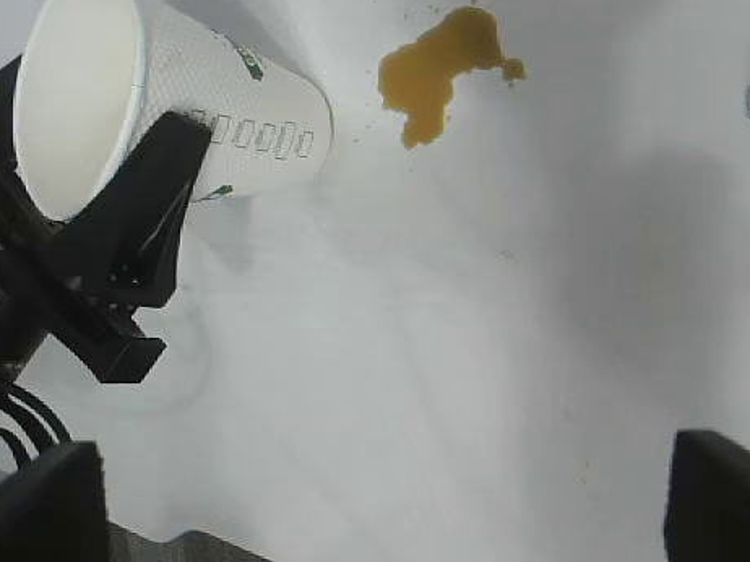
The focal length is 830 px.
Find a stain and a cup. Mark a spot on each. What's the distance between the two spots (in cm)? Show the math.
Stain: at (418, 73), depth ≈ 35.4 cm
Cup: at (114, 59), depth ≈ 31.5 cm
Gap across the image ≈ 11.7 cm
Depth gap = 35.4 - 31.5 = 3.9 cm
Distance = √(gap across the image² + depth gap²) = √(11.7² + 3.9²) = 12.3 cm
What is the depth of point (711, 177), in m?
0.28
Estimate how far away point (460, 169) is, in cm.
34.8
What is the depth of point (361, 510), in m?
0.42
